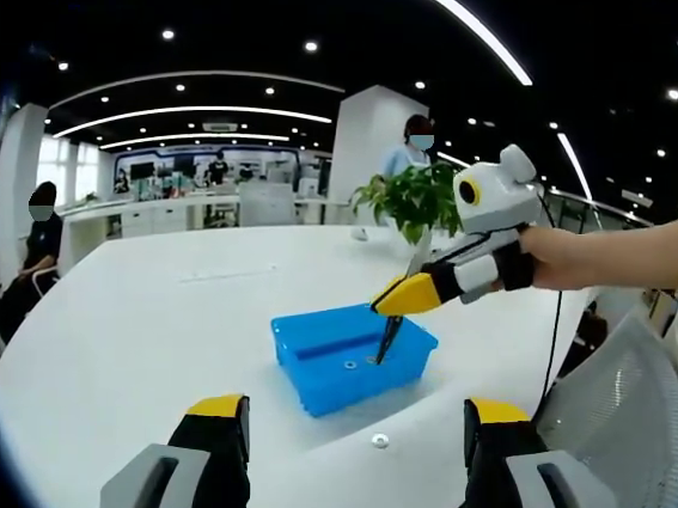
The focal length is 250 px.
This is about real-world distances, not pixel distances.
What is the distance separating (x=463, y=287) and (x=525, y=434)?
12.8 cm

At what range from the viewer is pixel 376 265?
2.344 ft

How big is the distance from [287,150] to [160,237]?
180.68 inches

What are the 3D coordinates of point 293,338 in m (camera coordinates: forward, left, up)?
(0.298, 0.058, -0.105)

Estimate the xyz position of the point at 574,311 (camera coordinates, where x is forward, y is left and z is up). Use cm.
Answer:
(49.3, -70.3, -15.3)

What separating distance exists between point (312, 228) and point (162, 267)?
29.13 inches

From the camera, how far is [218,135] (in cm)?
445.4

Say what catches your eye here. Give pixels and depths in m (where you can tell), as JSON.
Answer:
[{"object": "blue container", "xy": [311, 379]}, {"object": "potted plant", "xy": [411, 200], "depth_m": 0.720}]

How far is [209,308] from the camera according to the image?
0.392 metres

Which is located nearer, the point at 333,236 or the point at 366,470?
the point at 366,470

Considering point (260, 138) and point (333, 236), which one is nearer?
point (333, 236)

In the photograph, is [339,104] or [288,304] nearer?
[288,304]

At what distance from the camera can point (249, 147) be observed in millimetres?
4675

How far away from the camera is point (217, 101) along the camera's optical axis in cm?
364.5

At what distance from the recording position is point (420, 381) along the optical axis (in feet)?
0.886

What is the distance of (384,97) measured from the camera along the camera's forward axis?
2.980m

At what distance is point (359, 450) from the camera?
6.87 inches

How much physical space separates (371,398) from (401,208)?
619 mm
